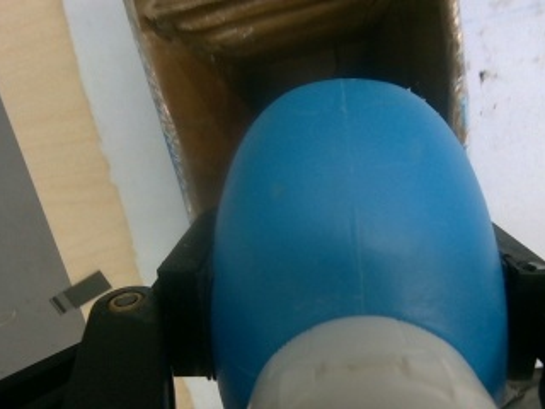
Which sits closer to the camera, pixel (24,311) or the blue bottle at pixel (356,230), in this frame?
It looks like the blue bottle at pixel (356,230) is nearer.
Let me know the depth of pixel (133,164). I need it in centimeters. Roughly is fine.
Looks like 32 centimeters.
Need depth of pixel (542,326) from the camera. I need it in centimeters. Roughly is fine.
Maybe 7 centimeters.
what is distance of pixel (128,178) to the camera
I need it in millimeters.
320 millimeters, roughly.
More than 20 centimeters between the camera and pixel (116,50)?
yes
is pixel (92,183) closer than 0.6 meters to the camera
yes
